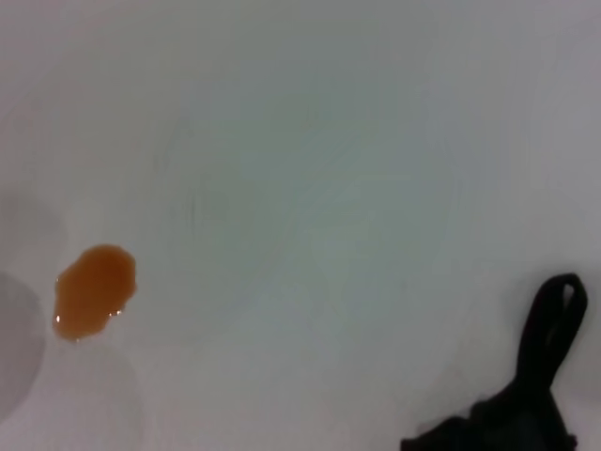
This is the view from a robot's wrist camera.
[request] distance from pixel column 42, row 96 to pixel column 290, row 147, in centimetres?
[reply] Around 13.7 centimeters, point to point.
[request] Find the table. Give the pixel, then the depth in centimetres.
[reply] column 310, row 160, 27.3 centimeters
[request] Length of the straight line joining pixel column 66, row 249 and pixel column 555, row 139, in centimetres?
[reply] It's about 23.4 centimeters.
